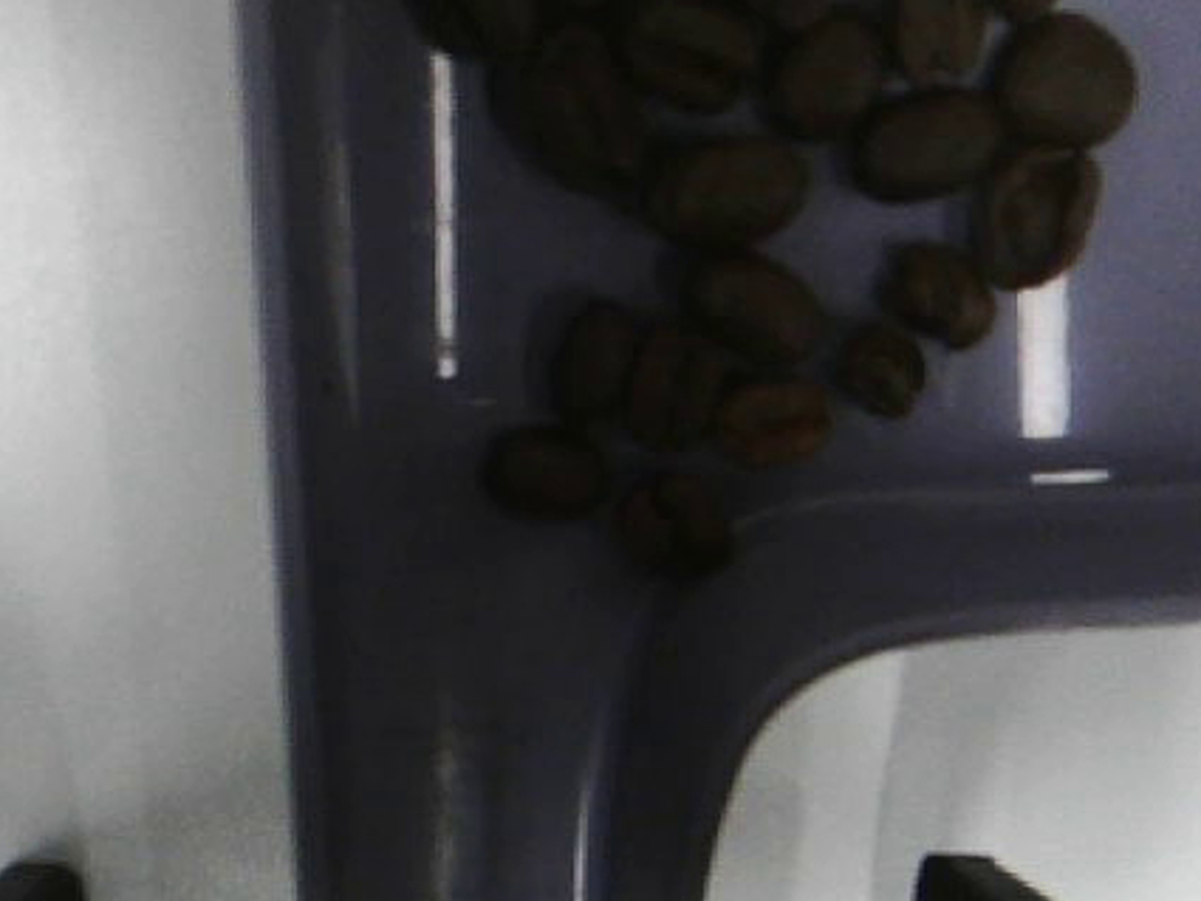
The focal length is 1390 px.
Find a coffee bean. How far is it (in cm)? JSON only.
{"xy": [781, 204], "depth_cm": 11.8}
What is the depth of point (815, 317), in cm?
12.2
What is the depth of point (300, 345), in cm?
12.0
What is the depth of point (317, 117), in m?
0.114
